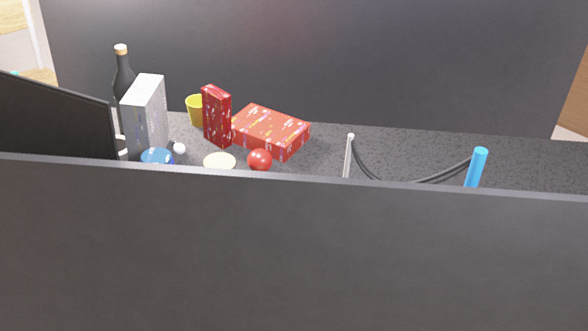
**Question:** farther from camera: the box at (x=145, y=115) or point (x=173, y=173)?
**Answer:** The box at (x=145, y=115).

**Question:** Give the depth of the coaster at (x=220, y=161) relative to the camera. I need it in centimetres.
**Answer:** Roughly 163 centimetres.

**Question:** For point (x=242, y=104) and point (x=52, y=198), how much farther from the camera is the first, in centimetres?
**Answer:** Roughly 106 centimetres.

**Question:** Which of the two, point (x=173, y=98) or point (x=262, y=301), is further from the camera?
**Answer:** Point (x=173, y=98).

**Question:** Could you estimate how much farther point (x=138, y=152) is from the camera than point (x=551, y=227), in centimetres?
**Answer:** Roughly 49 centimetres.

